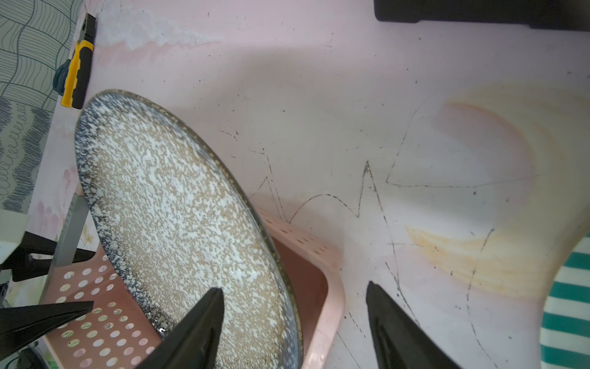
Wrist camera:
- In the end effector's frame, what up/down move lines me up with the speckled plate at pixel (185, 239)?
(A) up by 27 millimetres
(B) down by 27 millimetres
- B
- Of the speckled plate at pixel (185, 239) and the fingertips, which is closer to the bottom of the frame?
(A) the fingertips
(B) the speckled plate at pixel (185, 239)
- A
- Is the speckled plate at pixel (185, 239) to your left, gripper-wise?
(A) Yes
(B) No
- A
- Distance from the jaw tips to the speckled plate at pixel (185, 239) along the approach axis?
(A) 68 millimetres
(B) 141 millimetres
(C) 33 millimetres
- A
